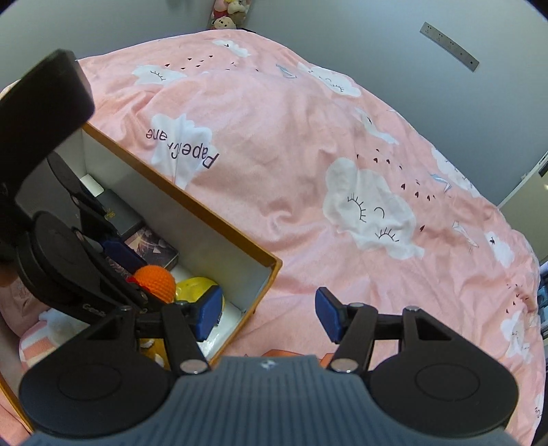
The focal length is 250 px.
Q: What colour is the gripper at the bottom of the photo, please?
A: The gripper is black, with some blue at its tips.
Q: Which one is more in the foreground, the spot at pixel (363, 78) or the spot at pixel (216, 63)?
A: spot at pixel (216, 63)
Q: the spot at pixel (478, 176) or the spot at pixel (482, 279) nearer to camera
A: spot at pixel (482, 279)
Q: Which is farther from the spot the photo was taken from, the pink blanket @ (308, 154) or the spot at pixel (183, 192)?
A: pink blanket @ (308, 154)
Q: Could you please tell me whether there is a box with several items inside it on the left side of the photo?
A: Yes, there is an open box holding several items on the left side.
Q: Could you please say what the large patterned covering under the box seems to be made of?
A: It seems to be made of soft fabric.
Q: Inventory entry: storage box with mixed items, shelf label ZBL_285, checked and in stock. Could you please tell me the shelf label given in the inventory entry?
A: The shelf label is ZBL_285.
